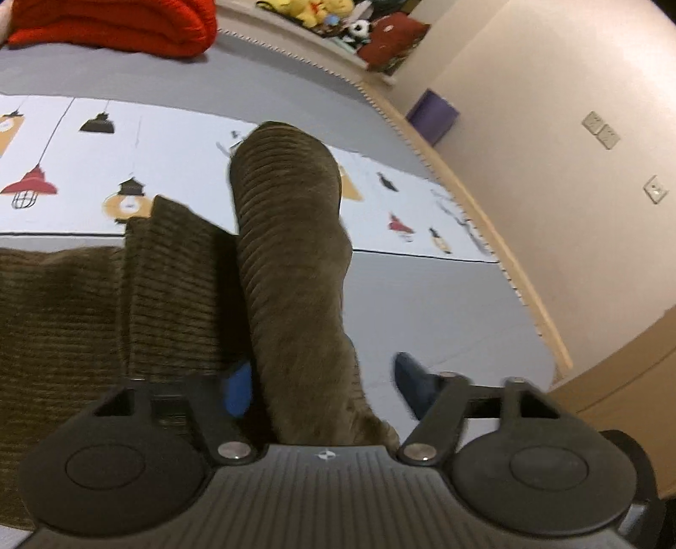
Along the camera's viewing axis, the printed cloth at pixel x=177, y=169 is 13.8in out.
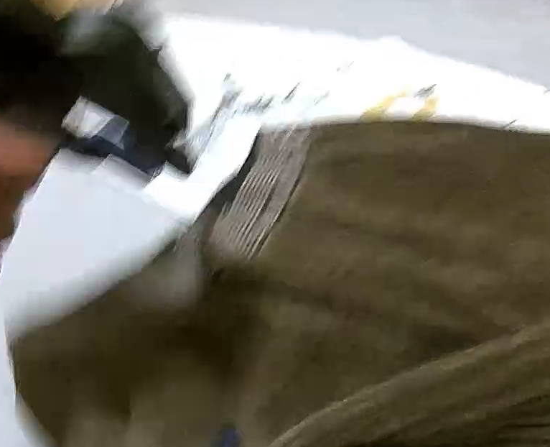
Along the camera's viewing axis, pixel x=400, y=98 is 19.8in out.
